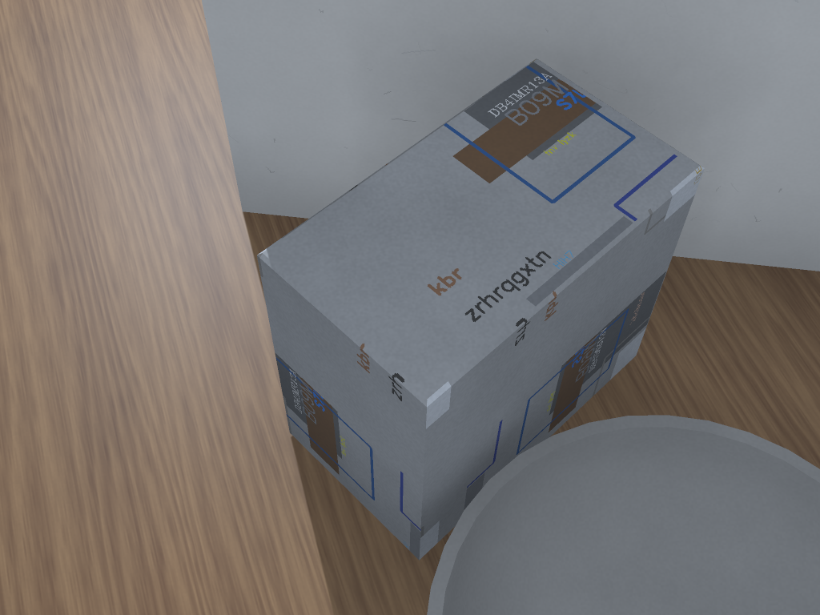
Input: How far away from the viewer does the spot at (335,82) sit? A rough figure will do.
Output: 25 cm.
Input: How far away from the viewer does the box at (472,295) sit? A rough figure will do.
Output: 19 cm.
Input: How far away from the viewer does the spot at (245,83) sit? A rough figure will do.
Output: 25 cm.
